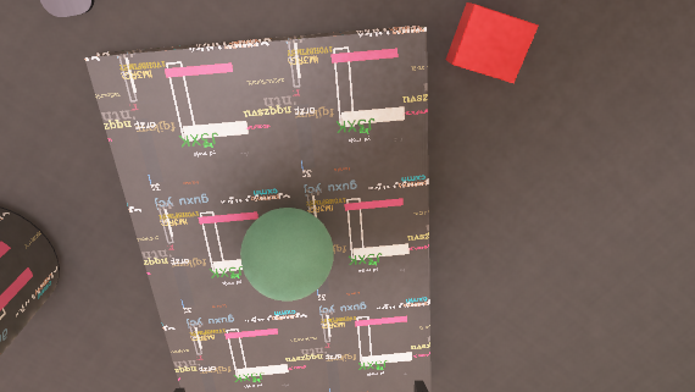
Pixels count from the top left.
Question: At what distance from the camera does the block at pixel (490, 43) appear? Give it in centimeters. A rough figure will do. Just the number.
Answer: 21

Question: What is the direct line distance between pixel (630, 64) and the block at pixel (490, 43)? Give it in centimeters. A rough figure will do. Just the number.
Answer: 8

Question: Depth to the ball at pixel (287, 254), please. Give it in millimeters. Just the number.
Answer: 209

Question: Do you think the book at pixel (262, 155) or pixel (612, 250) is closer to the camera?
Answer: book at pixel (262, 155)

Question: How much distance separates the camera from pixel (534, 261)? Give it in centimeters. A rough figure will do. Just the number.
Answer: 28

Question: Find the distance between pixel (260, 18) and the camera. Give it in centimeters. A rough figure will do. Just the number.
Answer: 22

